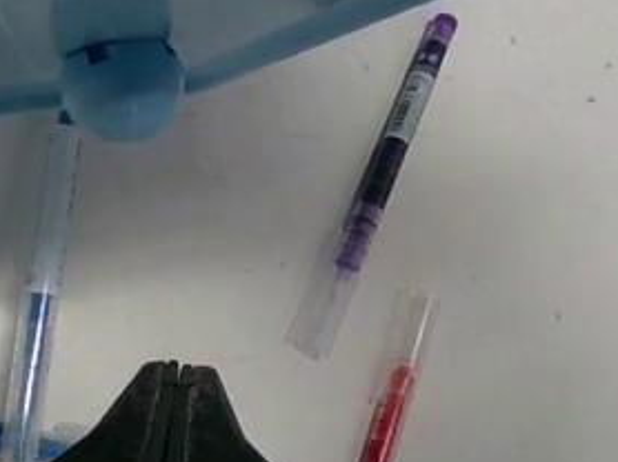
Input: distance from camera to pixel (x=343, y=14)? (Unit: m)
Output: ~0.133 m
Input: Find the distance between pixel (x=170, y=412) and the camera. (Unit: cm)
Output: ~11.5 cm
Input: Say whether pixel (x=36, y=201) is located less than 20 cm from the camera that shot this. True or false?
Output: False
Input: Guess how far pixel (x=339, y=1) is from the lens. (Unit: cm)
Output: ~12.4 cm
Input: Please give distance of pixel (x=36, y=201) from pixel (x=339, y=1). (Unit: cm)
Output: ~14.5 cm
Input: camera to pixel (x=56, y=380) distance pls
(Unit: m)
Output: ~0.240 m
